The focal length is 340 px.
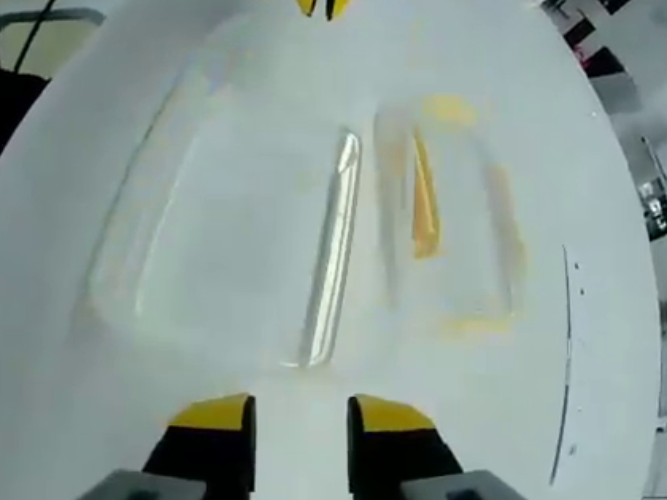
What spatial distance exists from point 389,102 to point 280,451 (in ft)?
0.976

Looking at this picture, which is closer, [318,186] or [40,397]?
[40,397]

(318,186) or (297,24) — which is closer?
(318,186)

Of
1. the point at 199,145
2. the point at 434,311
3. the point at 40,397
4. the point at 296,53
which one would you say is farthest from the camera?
the point at 296,53

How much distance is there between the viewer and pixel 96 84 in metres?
0.185

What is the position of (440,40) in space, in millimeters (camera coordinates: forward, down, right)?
(394, -298, 160)

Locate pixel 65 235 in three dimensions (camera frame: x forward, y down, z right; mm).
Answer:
(153, -9, -159)

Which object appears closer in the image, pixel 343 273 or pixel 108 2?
pixel 343 273

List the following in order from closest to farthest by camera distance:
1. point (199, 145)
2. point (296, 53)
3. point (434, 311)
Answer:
point (199, 145) < point (434, 311) < point (296, 53)

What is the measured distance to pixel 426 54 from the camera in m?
0.359

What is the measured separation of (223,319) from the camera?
17.9 centimetres

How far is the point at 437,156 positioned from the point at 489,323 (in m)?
0.156

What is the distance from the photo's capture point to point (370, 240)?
0.234 m

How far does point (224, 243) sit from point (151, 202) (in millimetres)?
53

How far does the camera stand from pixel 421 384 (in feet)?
0.706

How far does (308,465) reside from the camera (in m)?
0.170

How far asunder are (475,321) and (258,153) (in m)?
0.211

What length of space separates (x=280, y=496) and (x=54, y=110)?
12.06 inches

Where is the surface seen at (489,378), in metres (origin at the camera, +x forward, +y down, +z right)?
(0.241, 0.105, 0.131)

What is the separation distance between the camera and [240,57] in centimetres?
24.3

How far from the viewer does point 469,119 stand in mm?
341

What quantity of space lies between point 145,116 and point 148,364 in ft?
0.546

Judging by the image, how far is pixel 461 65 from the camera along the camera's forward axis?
1.271ft
